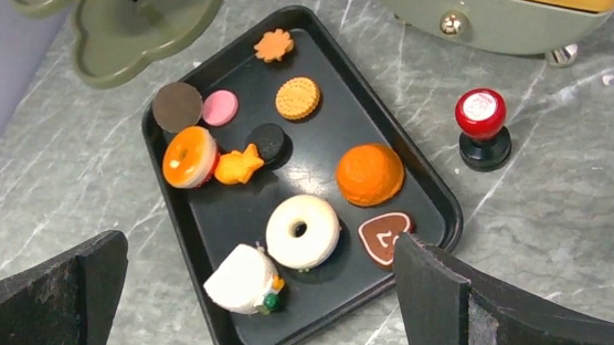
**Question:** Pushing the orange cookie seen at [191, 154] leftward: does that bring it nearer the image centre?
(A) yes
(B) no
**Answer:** (B)

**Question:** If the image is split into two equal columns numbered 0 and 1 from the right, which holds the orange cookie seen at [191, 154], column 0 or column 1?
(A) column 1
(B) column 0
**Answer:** (A)

